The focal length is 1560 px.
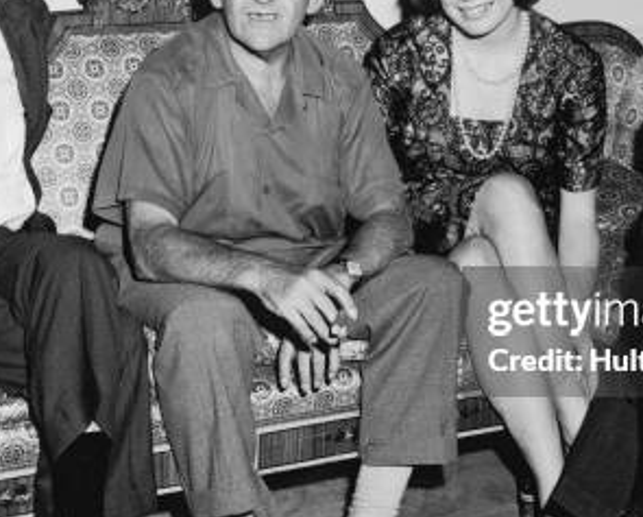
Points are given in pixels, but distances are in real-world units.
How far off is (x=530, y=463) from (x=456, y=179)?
26.7 inches

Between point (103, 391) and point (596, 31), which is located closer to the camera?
point (103, 391)

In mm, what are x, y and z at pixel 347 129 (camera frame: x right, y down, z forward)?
(57, -282, 3410)

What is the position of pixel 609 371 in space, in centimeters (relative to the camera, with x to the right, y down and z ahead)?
(60, 24, 328)

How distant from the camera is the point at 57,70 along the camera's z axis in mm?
3651

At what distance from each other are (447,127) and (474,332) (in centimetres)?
51

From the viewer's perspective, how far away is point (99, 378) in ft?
9.81

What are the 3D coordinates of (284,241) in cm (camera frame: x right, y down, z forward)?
(-8, -4, 338)

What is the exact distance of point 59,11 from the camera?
12.2 feet

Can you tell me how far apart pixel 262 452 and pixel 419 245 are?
60 centimetres

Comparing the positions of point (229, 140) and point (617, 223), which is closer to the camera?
point (229, 140)

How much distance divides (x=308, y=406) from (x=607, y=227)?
3.34ft

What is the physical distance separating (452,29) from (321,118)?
451 millimetres

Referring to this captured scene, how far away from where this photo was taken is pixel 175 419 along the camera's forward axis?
120 inches

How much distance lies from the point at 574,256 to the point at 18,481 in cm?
132

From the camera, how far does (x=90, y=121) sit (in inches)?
145

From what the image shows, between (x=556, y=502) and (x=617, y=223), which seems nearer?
(x=556, y=502)

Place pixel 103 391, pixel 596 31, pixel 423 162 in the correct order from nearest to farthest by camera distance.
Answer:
pixel 103 391 < pixel 423 162 < pixel 596 31

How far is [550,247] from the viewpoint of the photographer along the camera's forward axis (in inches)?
135

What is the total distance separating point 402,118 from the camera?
11.9 ft

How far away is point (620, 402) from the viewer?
126 inches

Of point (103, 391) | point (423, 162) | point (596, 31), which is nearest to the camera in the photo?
point (103, 391)

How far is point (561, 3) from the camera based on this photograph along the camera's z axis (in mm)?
4691
